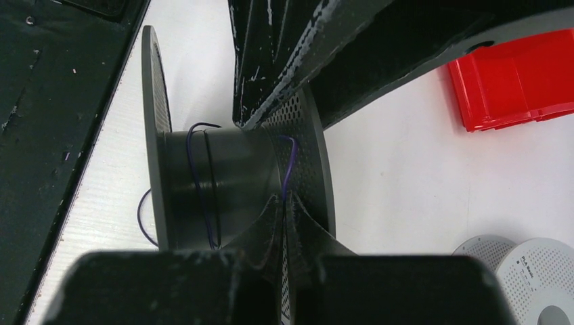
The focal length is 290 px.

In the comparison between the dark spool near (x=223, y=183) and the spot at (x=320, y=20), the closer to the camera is the spot at (x=320, y=20).
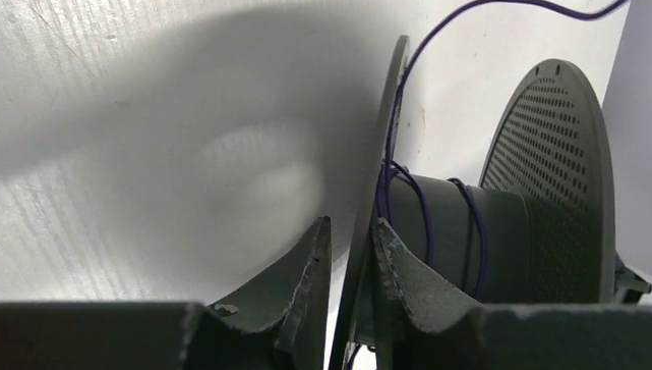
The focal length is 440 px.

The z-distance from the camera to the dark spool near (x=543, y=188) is 18.8 cm.
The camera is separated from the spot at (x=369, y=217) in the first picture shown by 34.2 cm.
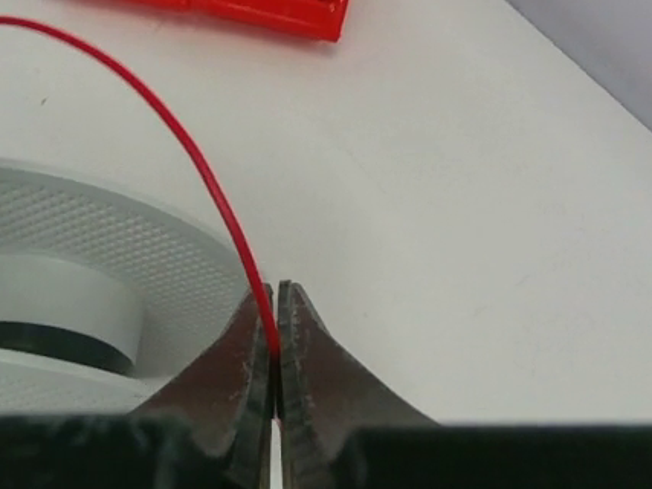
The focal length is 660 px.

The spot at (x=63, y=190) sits 21.3 cm from the camera.
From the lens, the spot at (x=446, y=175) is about 51.0 cm away.
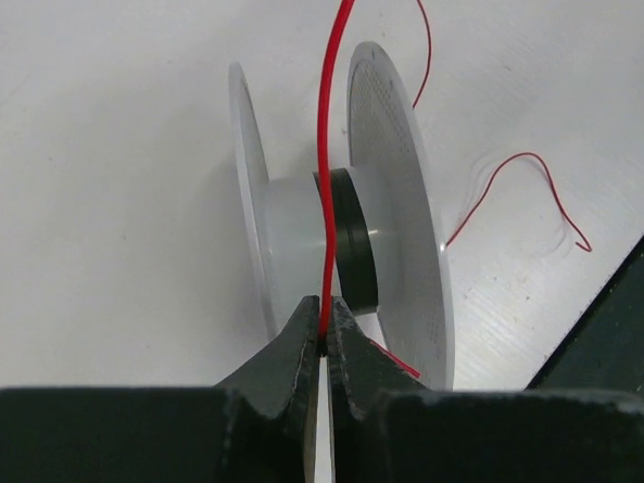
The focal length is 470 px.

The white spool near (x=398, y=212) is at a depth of 20.6 cm.
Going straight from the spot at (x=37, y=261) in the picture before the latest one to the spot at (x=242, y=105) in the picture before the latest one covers 27.6 cm.
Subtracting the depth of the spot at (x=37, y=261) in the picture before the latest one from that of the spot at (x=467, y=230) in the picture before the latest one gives 23.8 cm.
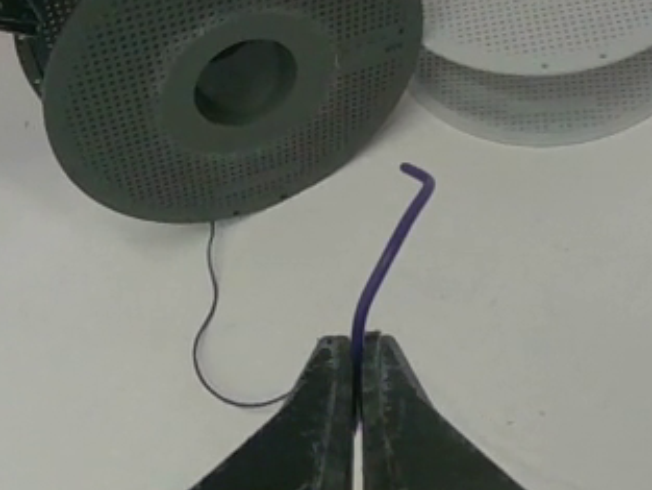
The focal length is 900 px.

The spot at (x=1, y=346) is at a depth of 53.3 cm.
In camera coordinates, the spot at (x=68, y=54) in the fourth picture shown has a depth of 37.3 cm.
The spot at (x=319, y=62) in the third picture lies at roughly 54.1 cm from the camera.
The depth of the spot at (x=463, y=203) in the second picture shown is 20.0 cm.
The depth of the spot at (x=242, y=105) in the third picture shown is 49.7 cm.
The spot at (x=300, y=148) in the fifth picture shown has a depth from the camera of 51.0 cm.
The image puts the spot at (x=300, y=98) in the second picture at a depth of 22.1 cm.
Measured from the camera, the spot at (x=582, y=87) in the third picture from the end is 59.6 cm away.
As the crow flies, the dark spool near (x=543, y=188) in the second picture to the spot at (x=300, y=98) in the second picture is 12.2 cm.
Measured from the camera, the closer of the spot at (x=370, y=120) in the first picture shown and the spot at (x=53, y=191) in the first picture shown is the spot at (x=53, y=191) in the first picture shown.
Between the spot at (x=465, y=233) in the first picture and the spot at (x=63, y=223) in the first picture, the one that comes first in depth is the spot at (x=63, y=223) in the first picture.
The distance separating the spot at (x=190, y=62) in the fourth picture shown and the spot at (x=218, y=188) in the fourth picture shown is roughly 10.5 cm.
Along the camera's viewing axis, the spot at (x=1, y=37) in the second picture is 13.3 cm out.
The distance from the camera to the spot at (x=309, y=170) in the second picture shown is 24.6 cm.
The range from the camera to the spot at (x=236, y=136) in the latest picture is 48.5 cm.
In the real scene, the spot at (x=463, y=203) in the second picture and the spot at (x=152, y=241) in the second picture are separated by 13.7 cm, point to point.
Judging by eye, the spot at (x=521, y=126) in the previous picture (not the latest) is 37.1 cm from the camera.
